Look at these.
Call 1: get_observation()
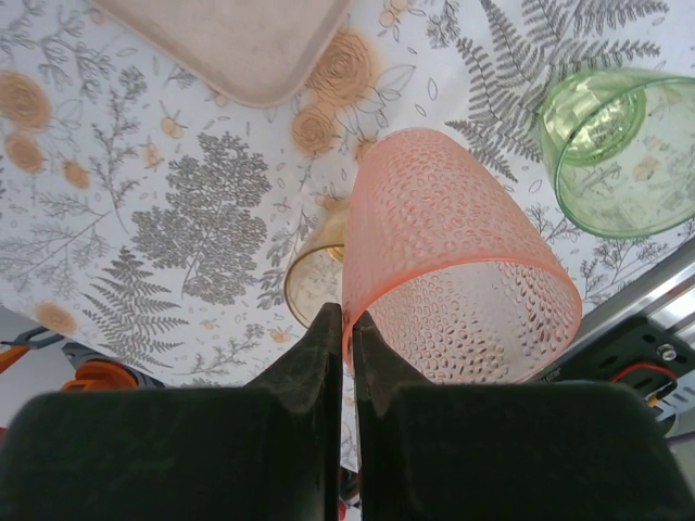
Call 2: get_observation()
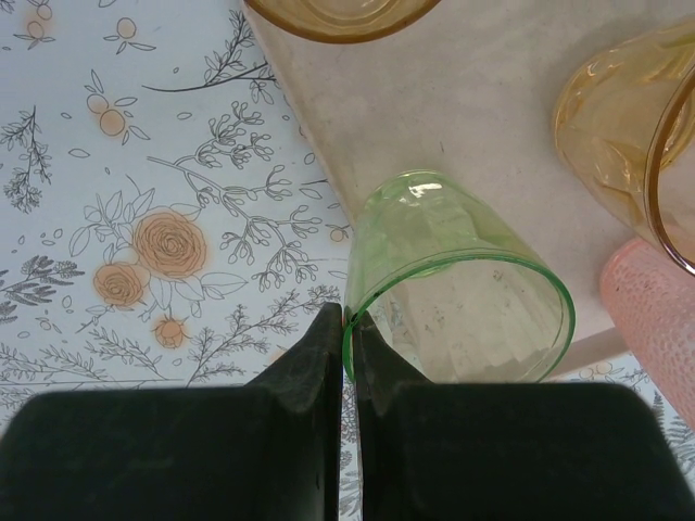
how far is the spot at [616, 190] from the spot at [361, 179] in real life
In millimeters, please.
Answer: 108
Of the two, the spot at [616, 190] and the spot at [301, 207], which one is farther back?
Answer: spot at [301, 207]
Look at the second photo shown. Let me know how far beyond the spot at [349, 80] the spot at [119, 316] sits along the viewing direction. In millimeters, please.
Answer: 57
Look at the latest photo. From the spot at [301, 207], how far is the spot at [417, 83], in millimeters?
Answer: 80
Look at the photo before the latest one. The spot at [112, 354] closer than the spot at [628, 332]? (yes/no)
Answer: no
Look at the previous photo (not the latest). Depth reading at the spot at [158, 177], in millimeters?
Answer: 309
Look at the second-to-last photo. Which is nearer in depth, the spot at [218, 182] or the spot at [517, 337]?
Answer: spot at [517, 337]
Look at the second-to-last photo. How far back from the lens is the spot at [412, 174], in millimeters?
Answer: 163
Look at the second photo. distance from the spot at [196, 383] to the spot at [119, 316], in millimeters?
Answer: 61
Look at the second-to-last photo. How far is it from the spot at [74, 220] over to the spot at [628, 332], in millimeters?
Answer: 443
